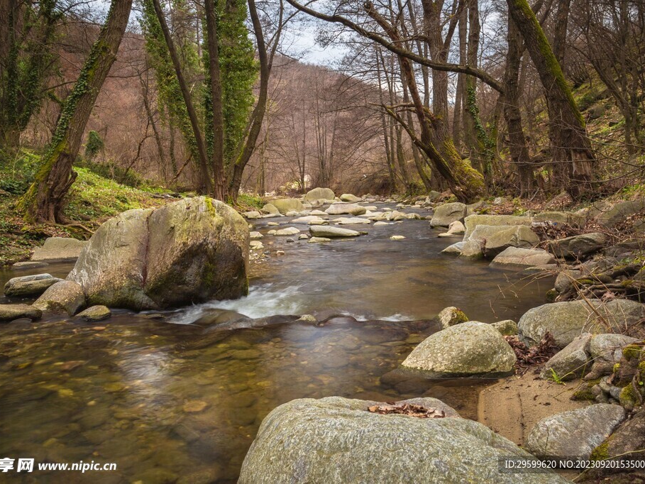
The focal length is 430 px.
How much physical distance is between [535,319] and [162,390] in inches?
132

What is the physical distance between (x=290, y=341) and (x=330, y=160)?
32638 mm

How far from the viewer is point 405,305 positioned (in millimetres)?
5785

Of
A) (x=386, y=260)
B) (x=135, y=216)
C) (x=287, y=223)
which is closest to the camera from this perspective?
(x=135, y=216)

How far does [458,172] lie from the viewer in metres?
14.7

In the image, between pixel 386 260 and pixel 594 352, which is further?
pixel 386 260

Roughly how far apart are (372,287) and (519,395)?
392 centimetres

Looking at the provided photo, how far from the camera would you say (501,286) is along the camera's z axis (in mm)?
6320

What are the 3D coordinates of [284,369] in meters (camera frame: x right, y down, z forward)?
(-0.35, 1.18, 3.94)

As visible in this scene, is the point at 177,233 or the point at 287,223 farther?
the point at 287,223

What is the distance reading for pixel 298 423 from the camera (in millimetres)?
2063

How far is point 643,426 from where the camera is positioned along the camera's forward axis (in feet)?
6.68

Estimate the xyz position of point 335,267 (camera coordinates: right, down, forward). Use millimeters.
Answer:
(261, 507, 8551)

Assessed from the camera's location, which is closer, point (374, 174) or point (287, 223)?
point (287, 223)

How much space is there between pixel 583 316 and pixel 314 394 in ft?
7.97

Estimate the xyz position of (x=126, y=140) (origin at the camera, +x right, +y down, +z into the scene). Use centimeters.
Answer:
(-1143, -595, 2507)

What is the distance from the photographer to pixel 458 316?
4704 mm

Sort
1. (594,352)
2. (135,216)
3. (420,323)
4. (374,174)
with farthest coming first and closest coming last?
(374,174)
(135,216)
(420,323)
(594,352)

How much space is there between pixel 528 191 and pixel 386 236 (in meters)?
4.06

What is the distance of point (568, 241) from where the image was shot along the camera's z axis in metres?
6.51

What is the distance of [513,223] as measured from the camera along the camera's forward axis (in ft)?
30.0

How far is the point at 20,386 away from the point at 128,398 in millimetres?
1019

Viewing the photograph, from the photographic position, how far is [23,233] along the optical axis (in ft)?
31.0
